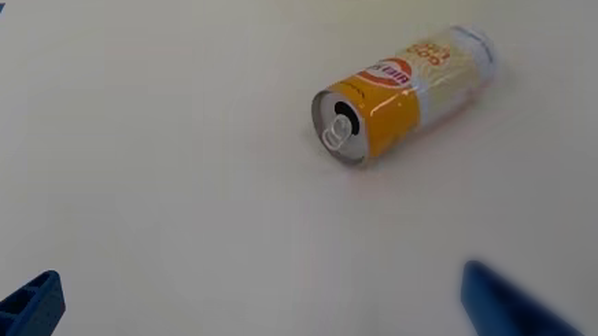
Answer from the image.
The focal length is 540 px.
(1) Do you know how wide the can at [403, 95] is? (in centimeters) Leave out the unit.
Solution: 5.3
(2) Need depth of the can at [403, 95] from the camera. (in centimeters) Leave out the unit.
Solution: 33.0
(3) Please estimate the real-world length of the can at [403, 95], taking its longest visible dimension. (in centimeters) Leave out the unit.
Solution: 13.7
